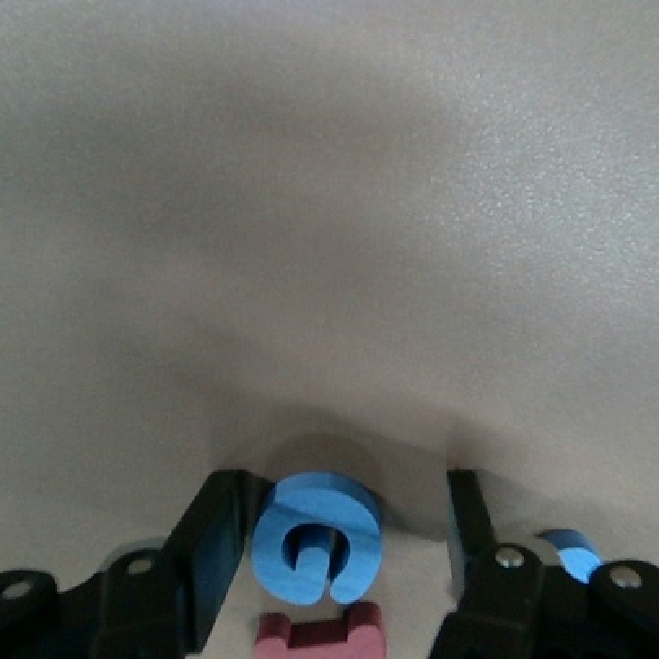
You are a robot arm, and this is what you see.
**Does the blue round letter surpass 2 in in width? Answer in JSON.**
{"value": false}

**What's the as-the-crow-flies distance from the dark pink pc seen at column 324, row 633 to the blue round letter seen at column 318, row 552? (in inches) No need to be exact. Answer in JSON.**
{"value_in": 1}

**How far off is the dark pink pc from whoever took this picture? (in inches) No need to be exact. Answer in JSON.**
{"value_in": 6}

